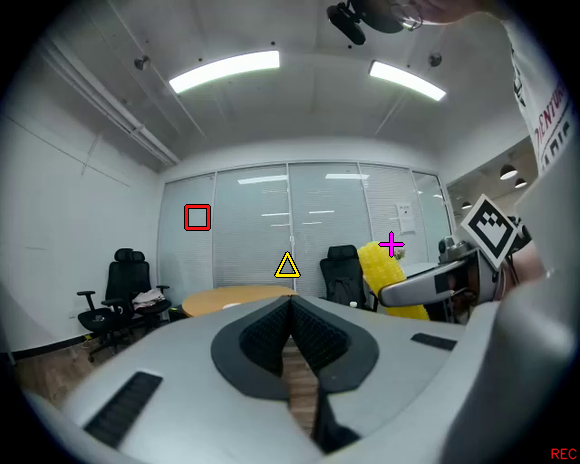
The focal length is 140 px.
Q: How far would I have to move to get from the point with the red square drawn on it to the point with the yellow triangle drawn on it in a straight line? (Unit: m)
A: 1.43 m
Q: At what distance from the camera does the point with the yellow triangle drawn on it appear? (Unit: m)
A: 1.61 m
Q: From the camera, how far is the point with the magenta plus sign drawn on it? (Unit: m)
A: 1.62 m
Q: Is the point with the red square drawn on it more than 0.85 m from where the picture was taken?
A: yes
